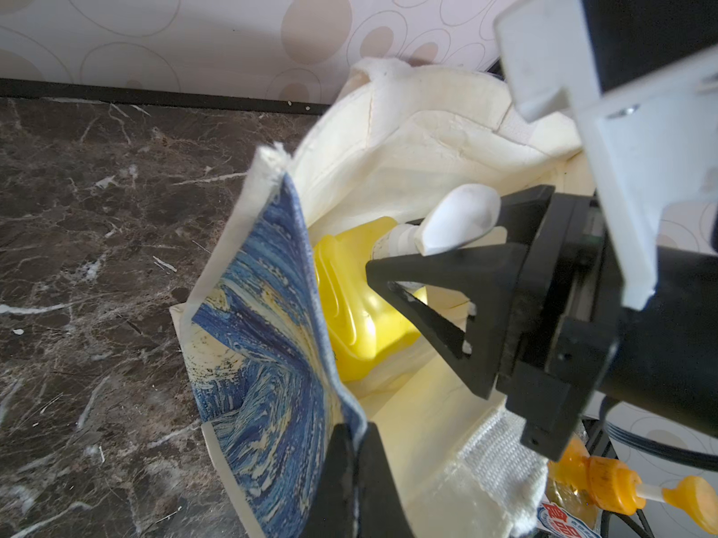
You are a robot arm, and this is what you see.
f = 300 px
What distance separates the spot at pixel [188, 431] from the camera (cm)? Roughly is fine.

The camera is 29 cm from the spot at pixel [188, 431].

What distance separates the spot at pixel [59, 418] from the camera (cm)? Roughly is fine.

The camera is 24 cm from the spot at pixel [59, 418].

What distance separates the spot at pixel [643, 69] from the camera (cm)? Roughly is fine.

The camera is 7 cm from the spot at pixel [643, 69].

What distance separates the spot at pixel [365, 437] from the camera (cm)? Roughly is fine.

The camera is 9 cm from the spot at pixel [365, 437].

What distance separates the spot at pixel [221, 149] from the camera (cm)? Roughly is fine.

The camera is 39 cm from the spot at pixel [221, 149].

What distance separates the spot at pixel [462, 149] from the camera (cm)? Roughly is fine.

The camera is 24 cm from the spot at pixel [462, 149].

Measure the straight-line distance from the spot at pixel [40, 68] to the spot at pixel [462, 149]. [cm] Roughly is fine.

Estimated: 45 cm.

